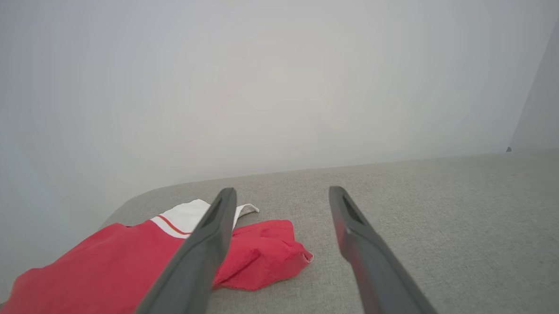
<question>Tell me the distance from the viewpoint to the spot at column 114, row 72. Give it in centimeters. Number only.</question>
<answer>46.3</answer>
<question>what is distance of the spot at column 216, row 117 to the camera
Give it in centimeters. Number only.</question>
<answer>52.8</answer>
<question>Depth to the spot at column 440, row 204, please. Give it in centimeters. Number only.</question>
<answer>27.8</answer>
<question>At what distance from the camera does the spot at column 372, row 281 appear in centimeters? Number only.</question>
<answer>6.6</answer>
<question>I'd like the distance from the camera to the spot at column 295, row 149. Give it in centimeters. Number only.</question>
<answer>57.7</answer>
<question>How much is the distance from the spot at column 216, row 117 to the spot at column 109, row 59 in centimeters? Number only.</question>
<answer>22.9</answer>
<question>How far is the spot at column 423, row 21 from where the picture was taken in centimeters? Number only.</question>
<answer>46.5</answer>
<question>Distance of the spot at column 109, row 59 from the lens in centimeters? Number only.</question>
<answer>44.9</answer>
